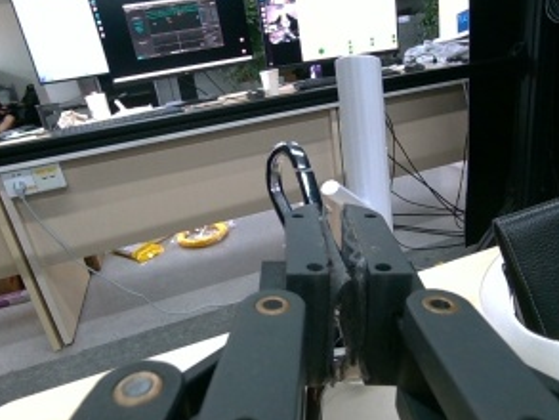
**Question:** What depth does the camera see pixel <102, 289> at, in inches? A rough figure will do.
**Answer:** 78

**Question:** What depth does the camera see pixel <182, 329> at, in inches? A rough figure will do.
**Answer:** 62

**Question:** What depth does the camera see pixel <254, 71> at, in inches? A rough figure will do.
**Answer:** 78

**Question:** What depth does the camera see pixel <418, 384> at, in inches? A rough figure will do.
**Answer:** 3

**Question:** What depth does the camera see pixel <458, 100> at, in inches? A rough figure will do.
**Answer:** 69

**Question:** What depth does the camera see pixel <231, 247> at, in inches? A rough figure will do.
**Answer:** 86

